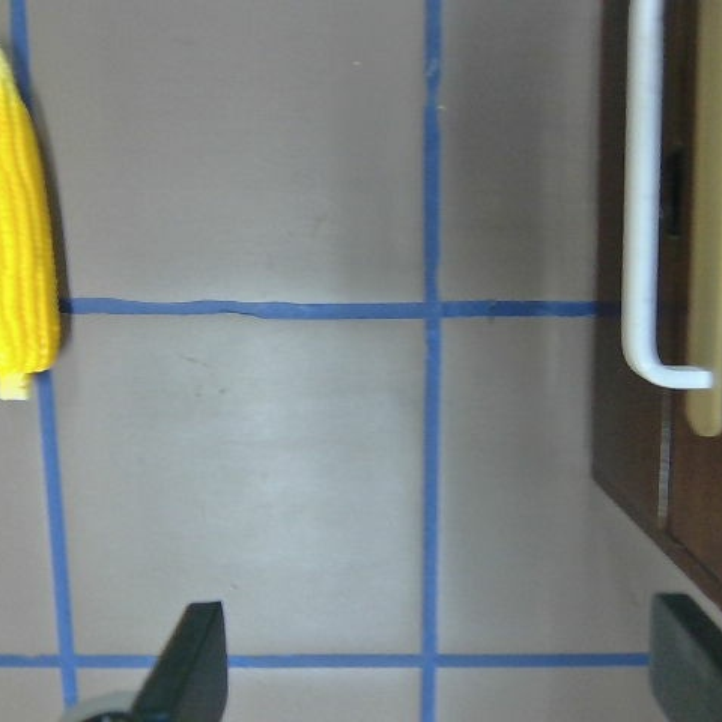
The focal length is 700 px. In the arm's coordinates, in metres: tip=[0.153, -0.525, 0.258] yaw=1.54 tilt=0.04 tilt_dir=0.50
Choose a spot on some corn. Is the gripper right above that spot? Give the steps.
Corn: at (2, 244)
Spot straight below the gripper: (393, 396)
Error right in the picture ≈ -0.201 m
Error up in the picture ≈ 0.093 m
Picture right, in the arm's axes = (cos(yaw), sin(yaw)) = (cos(1.54), sin(1.54)) = (0.031, 1.000)
Picture up, in the arm's axes = (-sin(yaw), cos(yaw)) = (-1.000, 0.031)
Move = error right × picture right + error up × picture up = -0.201 × (0.031, 1.000) + 0.093 × (-1.000, 0.031) = (-0.099, -0.198) m
Target = tip + move = (0.153, -0.525) + (-0.099, -0.198) = (0.054, -0.723) m
Length of the move = √((-0.099)² + (-0.198)²) = 0.221 m
Lined up (within 0.02 m)? 0.221 ≥ 0.02, so no
